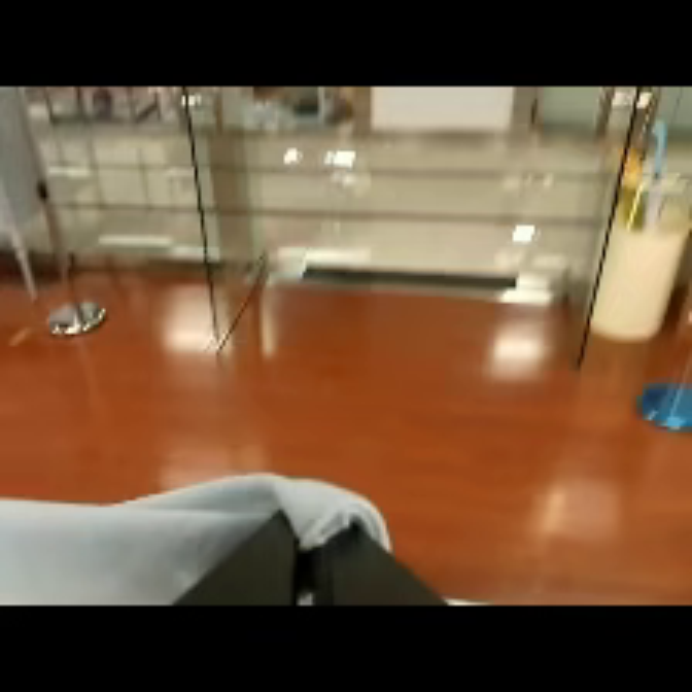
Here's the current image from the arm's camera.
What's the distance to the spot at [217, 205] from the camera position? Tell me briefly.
About 7.1 feet from the camera.
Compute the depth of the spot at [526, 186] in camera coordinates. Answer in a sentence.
It's roughly 6.3 feet from the lens.
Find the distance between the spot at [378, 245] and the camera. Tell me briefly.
Roughly 7.0 feet from the viewpoint.
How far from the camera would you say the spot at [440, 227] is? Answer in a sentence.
The camera is 6.7 feet from the spot at [440, 227].
